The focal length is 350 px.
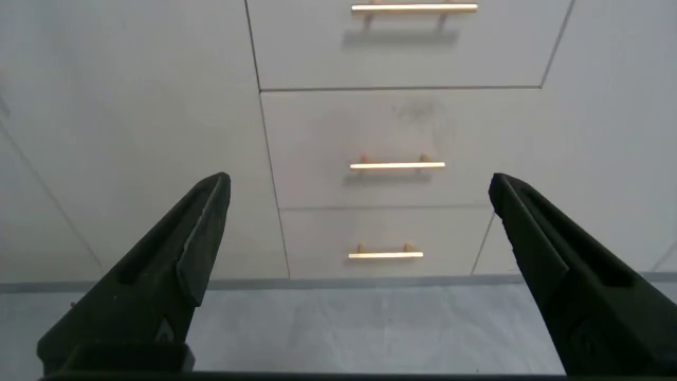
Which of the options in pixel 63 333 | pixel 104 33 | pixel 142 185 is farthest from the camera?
pixel 142 185

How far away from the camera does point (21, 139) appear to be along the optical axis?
22.30 inches

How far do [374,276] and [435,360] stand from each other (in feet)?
0.722

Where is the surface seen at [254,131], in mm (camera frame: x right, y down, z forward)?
(-133, -93, 556)

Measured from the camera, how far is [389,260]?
807 mm

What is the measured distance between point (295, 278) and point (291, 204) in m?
0.245

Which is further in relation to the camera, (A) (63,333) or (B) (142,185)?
(B) (142,185)

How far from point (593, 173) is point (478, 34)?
38.4 centimetres

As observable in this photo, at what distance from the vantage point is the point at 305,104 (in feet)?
1.734

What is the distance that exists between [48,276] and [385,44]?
35.96 inches

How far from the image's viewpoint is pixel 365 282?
851 mm

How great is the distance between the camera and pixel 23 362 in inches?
30.04

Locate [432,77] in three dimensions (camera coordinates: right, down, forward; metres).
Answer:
(0.140, -0.165, 0.511)

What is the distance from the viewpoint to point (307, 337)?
77.3cm

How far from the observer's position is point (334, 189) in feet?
2.110

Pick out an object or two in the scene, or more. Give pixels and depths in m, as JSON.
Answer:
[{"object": "drawer fronts", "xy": [402, 138], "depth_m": 0.575}]

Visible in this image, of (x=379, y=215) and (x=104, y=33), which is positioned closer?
(x=104, y=33)

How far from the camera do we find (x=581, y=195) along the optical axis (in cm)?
68.5
